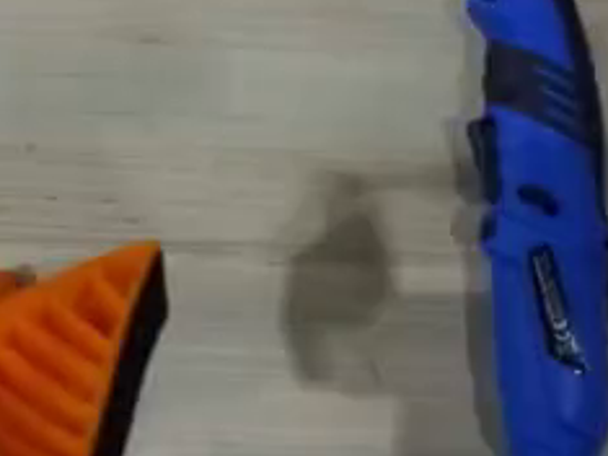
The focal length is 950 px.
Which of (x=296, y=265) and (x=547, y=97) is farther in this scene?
(x=296, y=265)

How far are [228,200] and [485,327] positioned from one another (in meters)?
0.126

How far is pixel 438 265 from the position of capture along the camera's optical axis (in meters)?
0.414

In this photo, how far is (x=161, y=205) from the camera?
42.4cm

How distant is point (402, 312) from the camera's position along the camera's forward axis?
41.5cm

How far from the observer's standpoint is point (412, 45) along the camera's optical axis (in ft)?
1.361

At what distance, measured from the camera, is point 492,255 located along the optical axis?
1.238 feet

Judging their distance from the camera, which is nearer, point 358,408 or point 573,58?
point 573,58

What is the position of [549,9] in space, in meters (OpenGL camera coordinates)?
(0.099, 0.088, -0.374)

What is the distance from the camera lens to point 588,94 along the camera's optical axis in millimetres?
376

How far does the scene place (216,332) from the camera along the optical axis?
42.2 centimetres

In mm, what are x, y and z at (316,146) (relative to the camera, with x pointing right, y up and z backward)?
(6, 36, -418)

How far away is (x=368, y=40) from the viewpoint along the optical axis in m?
0.416

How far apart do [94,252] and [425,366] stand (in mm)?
154

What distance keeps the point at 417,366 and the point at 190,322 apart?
0.102m

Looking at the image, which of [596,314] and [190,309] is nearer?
[596,314]

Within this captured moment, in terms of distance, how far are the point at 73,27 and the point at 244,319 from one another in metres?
0.150

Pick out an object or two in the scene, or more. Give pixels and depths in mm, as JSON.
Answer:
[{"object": "blue screwdriver", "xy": [539, 301], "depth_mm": 368}]
